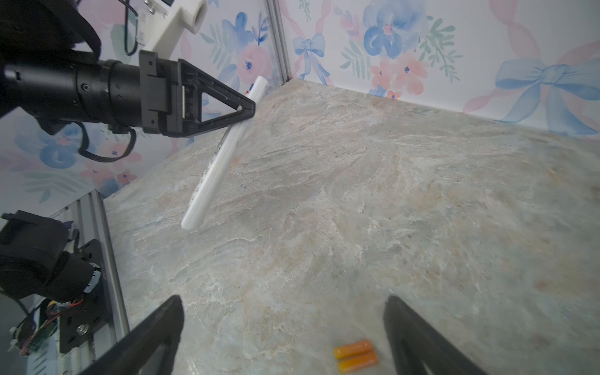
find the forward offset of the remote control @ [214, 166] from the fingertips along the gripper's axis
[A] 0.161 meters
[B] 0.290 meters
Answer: A
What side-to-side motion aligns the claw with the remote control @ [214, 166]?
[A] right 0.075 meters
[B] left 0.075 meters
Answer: B
